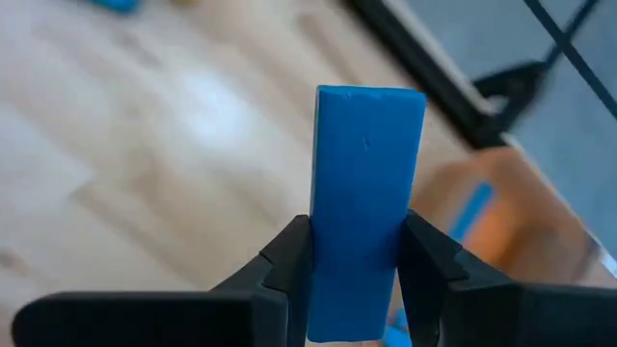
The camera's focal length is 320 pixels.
Estimate the left/right move needed to align the gripper with the blue block. Report lengths in centimetres. 0.5 centimeters right
need the TCP aimed at the blue block, camera frame up or down? up
